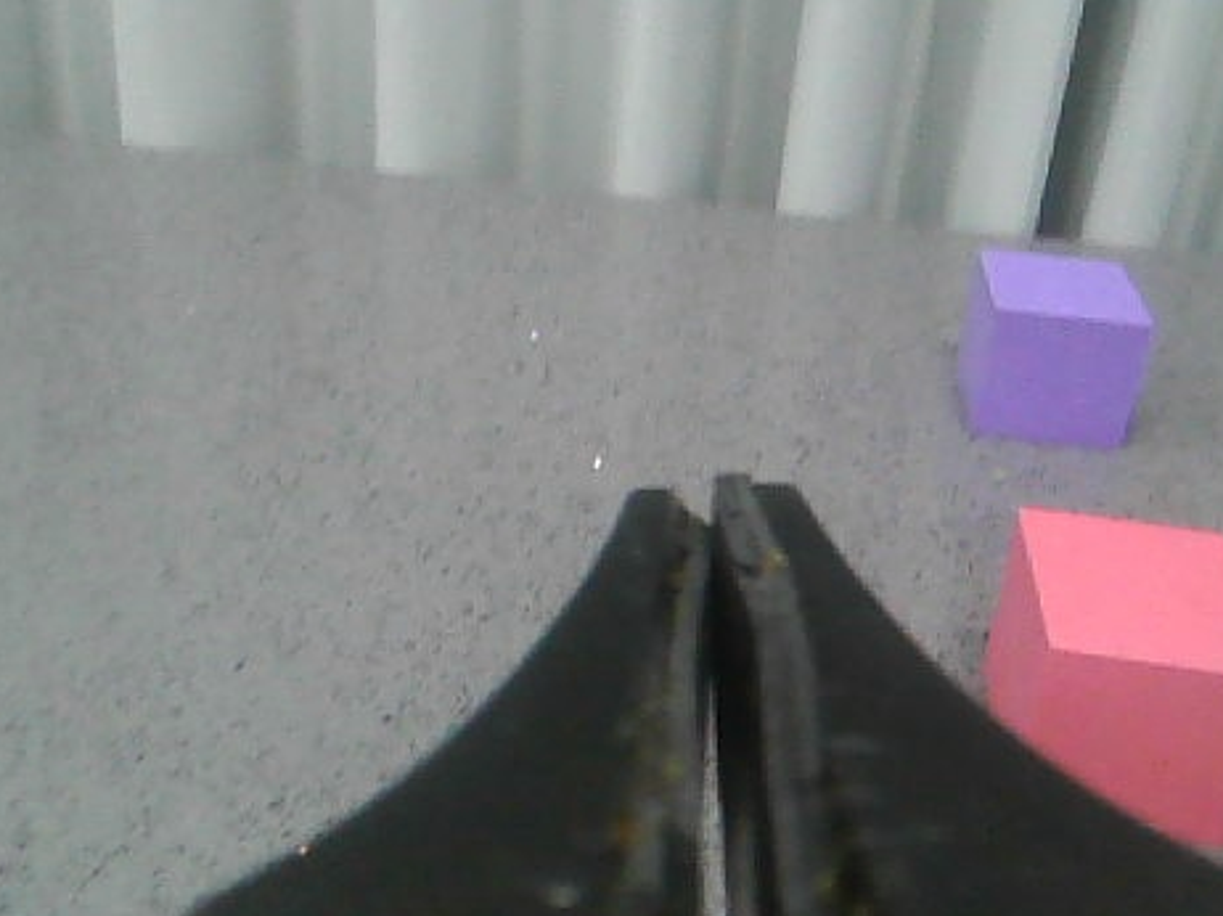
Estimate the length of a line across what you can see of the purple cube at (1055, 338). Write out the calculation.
True span ≈ 7.6 cm
Opposite edges: (1046, 439), (1064, 257)
Span in pixels = √((1064 − 1046)² + (439 − 257)²) = 183 px
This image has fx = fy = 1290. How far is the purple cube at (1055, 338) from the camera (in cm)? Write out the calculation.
Distance = focal length × true span / span in pixels = 1290 × 7.6 / 183 = 53.6 cm
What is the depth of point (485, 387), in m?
0.53
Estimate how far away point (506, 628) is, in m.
0.40
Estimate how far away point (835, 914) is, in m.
0.07
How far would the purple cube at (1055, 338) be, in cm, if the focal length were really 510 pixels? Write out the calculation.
Distance = focal length × true span / span in pixels = 510 × 7.6 / 183 = 21.2 cm
